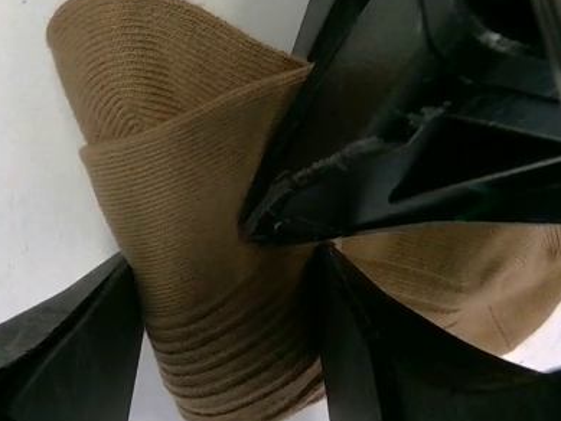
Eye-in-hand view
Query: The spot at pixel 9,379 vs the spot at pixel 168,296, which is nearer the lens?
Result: Measured from the camera, the closer of the spot at pixel 9,379 and the spot at pixel 168,296 is the spot at pixel 9,379.
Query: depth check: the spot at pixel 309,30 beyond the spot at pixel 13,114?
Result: no
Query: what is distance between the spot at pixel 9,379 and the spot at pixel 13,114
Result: The Euclidean distance from the spot at pixel 9,379 to the spot at pixel 13,114 measures 3.4 inches.
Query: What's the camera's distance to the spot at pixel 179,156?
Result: The scene depth at the spot at pixel 179,156 is 4.7 inches.
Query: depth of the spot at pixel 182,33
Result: The camera is separated from the spot at pixel 182,33 by 4.8 inches.
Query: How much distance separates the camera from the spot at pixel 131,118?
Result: The distance from the camera to the spot at pixel 131,118 comes out to 4.7 inches.
